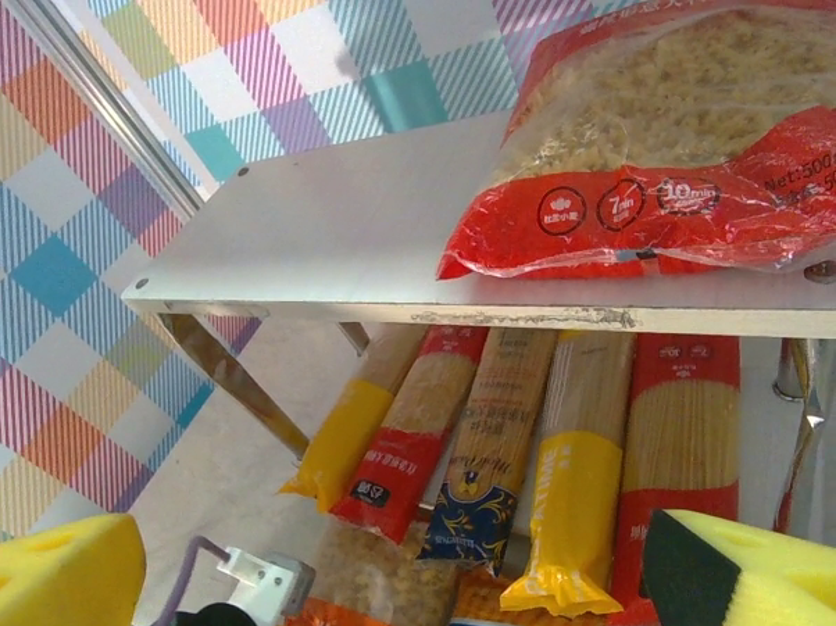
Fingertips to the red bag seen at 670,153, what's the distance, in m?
0.209 m.
